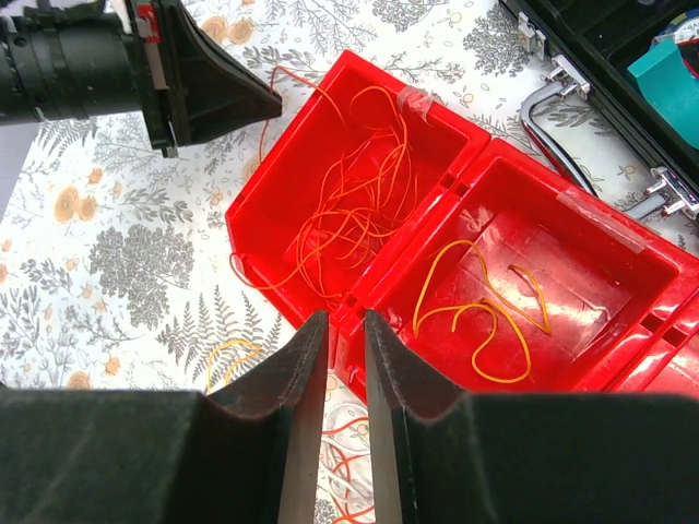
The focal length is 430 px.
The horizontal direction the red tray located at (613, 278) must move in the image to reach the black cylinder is left.
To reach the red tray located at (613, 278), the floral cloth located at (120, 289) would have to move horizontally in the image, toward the right.
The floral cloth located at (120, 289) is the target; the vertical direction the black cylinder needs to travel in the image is down.
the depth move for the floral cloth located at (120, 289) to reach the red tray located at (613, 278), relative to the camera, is closer
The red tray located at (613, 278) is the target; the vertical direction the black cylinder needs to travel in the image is down.
